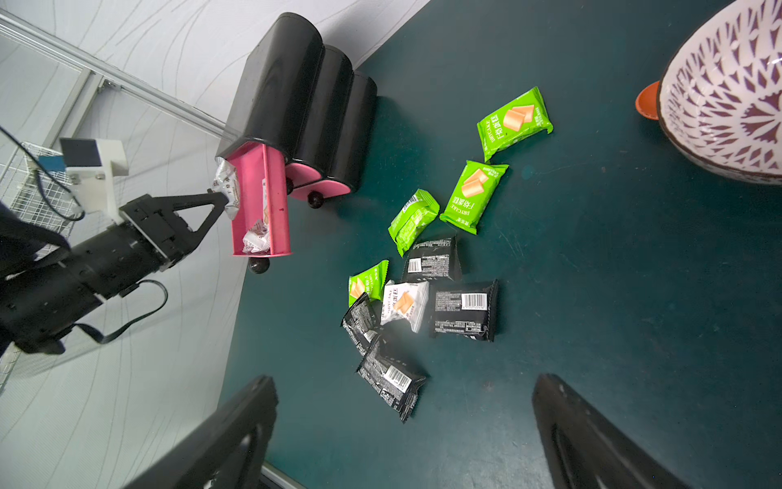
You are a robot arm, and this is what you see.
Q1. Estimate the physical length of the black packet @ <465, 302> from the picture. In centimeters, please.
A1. 6.9 cm

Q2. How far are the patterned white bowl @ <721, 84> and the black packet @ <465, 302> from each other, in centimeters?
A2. 23.6 cm

